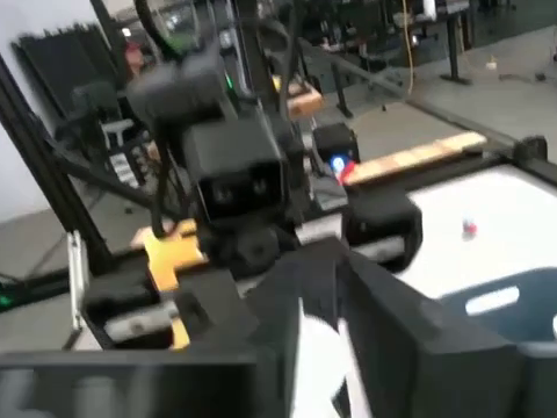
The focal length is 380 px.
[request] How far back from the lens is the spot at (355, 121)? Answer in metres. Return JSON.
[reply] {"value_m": 3.9}
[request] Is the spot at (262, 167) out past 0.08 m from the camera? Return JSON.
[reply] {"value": true}
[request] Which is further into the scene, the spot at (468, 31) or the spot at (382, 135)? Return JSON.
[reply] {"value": "spot at (468, 31)"}
